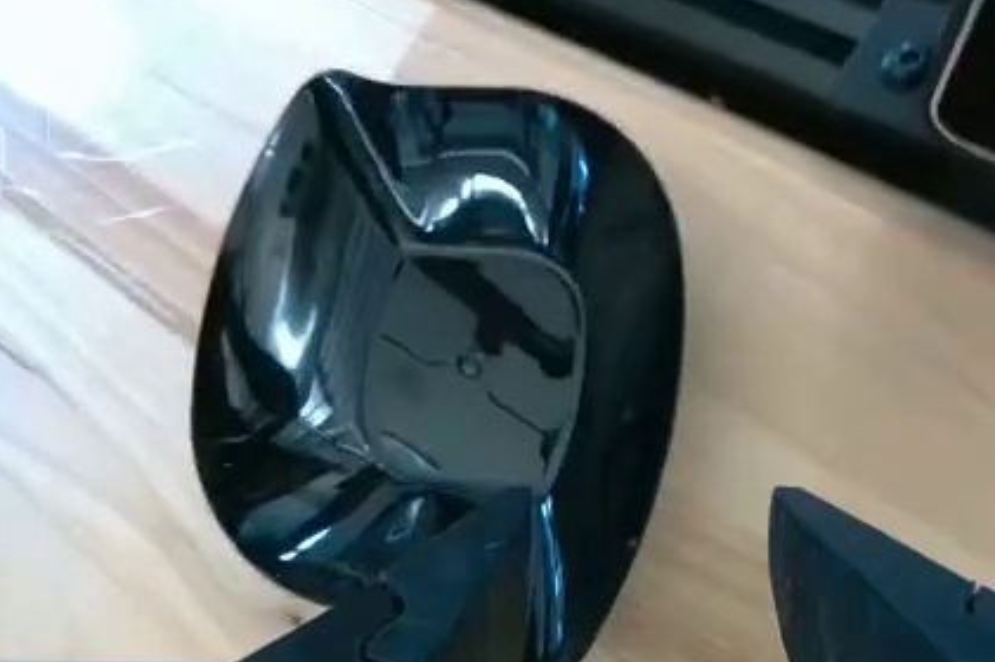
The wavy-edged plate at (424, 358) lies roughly 5.6 cm from the fingertips.
